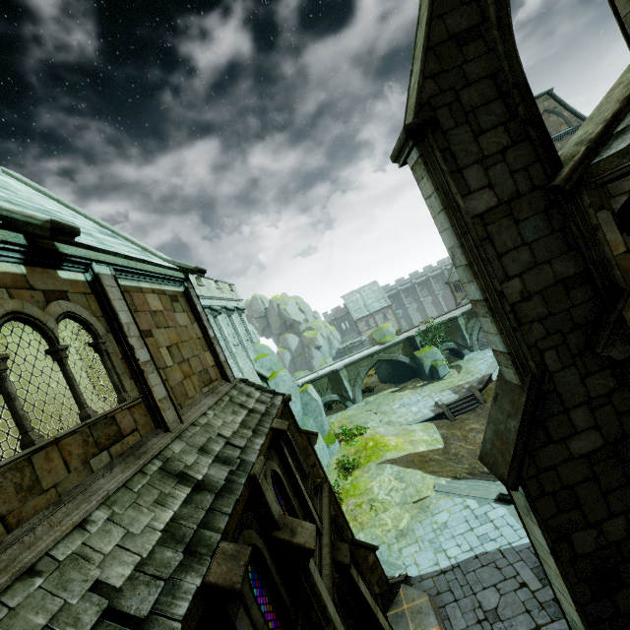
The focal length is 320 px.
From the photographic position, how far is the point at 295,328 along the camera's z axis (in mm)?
68812

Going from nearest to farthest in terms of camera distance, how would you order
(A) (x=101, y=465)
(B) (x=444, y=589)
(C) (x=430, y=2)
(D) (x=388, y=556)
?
(A) (x=101, y=465) → (C) (x=430, y=2) → (B) (x=444, y=589) → (D) (x=388, y=556)

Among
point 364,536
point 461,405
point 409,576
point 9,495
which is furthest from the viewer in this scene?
point 461,405

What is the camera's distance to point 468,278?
6.00m

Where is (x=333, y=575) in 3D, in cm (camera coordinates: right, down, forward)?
(49, 700, 847)

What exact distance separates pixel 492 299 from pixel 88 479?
7.10 meters

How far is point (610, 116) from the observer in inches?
205

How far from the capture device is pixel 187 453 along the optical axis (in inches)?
243

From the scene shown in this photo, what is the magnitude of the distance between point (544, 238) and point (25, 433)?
841cm

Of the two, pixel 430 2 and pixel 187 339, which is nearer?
pixel 430 2

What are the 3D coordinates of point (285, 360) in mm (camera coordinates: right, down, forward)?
(-6228, 9818, 67562)

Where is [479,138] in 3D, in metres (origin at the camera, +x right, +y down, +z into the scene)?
(2.91, -3.11, 5.55)

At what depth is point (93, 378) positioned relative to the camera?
1103cm

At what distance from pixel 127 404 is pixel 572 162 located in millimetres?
8849

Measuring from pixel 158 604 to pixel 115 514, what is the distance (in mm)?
1342

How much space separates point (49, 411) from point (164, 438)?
28.3 ft

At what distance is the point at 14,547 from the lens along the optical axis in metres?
3.33

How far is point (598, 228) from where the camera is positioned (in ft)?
17.4

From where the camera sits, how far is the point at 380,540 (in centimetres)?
1580

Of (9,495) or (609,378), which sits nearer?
(9,495)

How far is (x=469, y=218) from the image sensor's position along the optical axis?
5.52 metres

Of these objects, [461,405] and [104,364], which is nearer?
[104,364]

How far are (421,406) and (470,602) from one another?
58.8 feet
